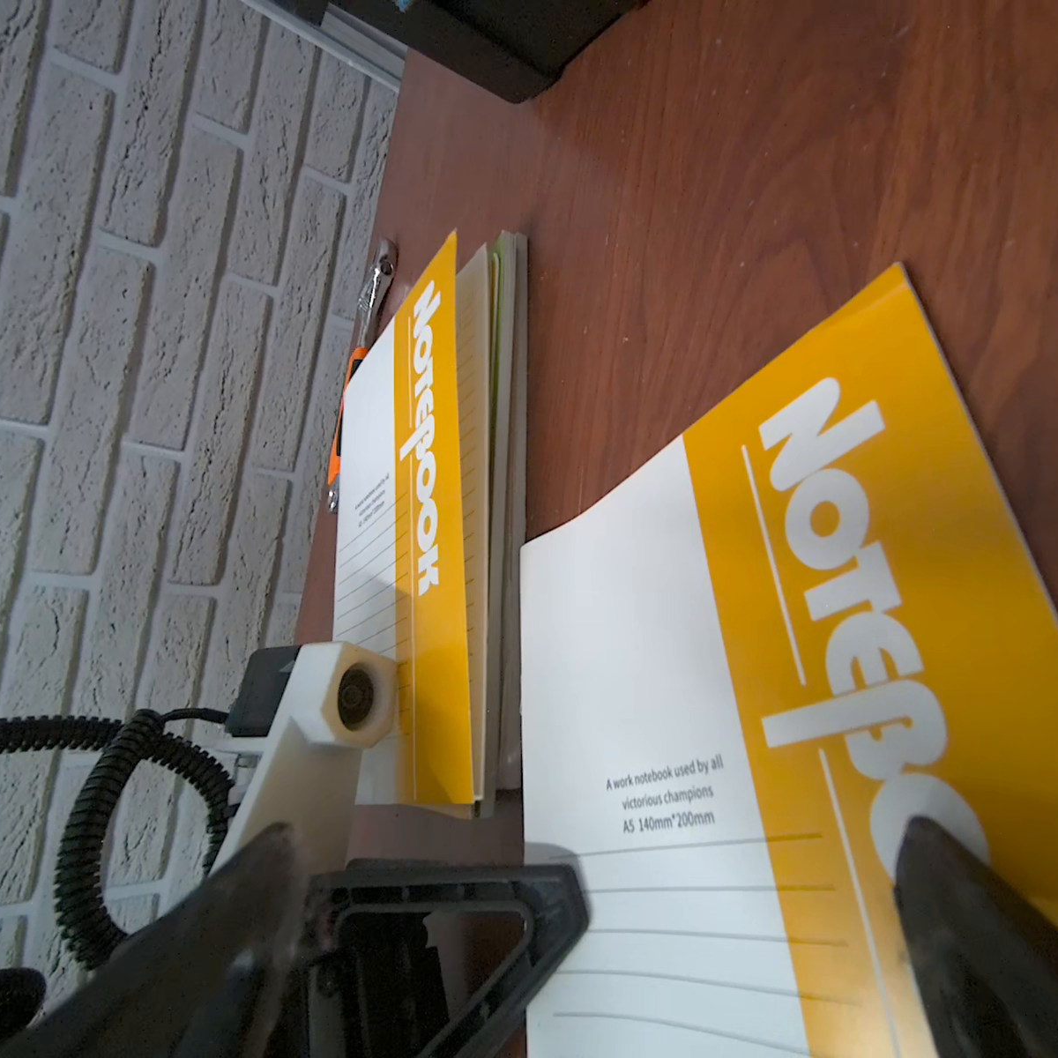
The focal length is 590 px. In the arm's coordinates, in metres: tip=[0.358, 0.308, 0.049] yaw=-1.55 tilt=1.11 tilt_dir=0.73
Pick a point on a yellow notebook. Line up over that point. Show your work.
Yellow notebook: at (800, 670)
Spot straight below the gripper: (770, 828)
Offset right in the picture ≈ 0.010 m
Offset up in the picture ≈ 0.029 m
Picture right, in the arm's axes = (cos(yaw), sin(yaw)) = (cos(-1.55), sin(-1.55)) = (0.021, -1.000)
Picture up, in the arm's axes = (-sin(yaw), cos(yaw)) = (1.000, 0.021)
Move = offset right × picture right + offset up × picture up = 0.010 × (0.021, -1.000) + 0.029 × (1.000, 0.021) = (0.029, -0.009) m
Goal = tip + move = (0.358, 0.308) + (0.029, -0.009) = (0.387, 0.299) m
Distance to move = √(0.029² + (-0.009)²) = 0.030 m
Lined up before the move (within 0.02 m)? 0.030 ≥ 0.02, so no
